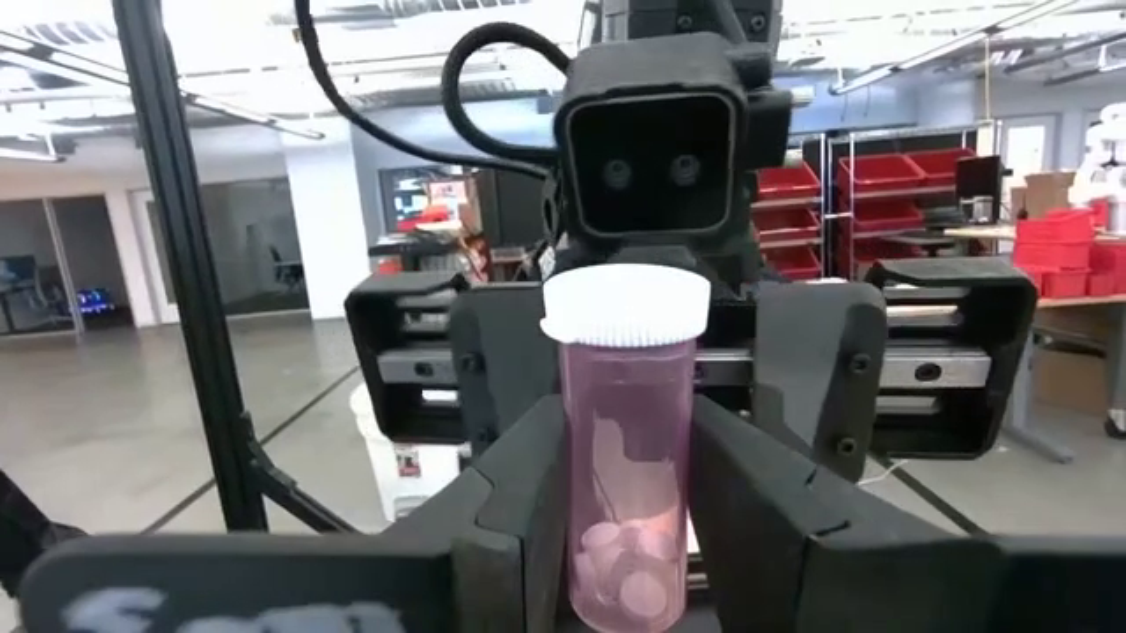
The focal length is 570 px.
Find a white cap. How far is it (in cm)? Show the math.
Pixel: (616, 305)
Opposite edges: (546, 305), (708, 305)
Size in the image = 708 - 546 = 162 px
Actual size ≈ 2.5 cm
Depth = focal length × actual size / size in the image = 570 × 2.5 / 162 = 8.8 cm
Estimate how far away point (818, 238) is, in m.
4.369
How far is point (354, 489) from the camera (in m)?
2.769
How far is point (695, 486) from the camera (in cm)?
9.2
